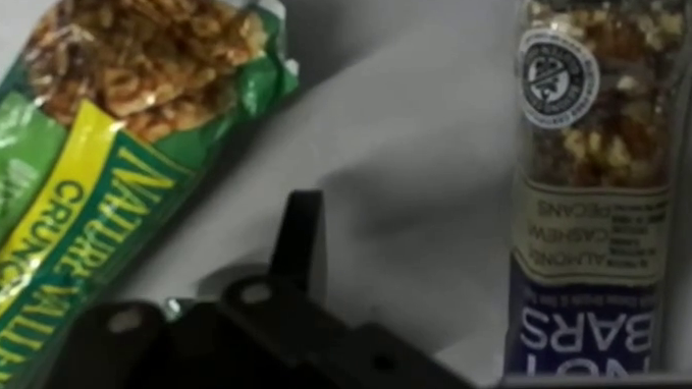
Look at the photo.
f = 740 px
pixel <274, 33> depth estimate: 0.141 metres
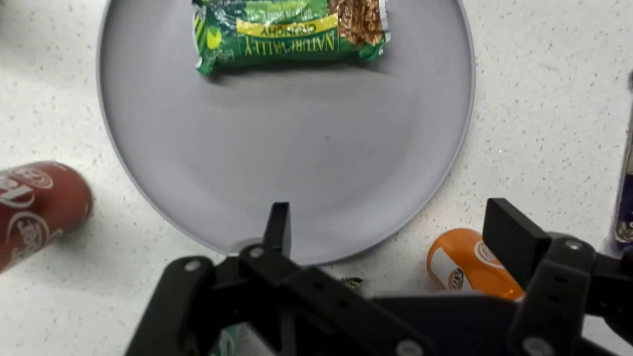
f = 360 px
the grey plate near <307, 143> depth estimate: 0.278 metres
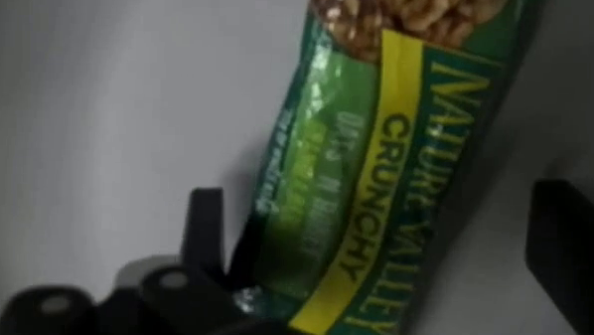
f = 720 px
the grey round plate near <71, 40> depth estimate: 0.162 metres
